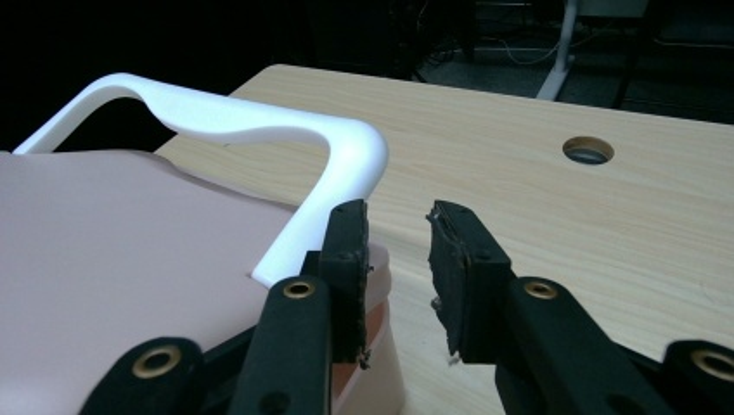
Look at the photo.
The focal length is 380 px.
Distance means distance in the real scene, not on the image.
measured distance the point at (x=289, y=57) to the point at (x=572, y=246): 1.437 metres
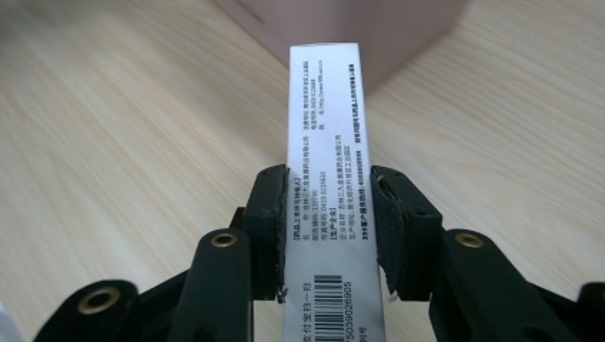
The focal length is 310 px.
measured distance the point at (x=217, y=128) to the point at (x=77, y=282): 0.127 metres
